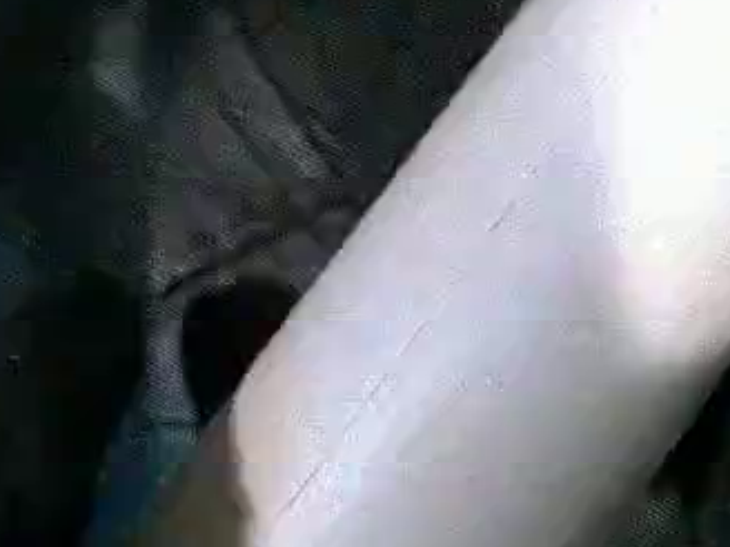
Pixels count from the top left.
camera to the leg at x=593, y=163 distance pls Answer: 8.0 centimeters
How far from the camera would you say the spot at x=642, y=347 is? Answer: 7.9 centimeters
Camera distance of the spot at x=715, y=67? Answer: 8.0 centimeters
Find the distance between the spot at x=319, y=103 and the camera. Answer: 12.1 centimeters
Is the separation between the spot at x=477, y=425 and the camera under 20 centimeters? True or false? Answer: true
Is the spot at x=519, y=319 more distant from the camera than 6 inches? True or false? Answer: false
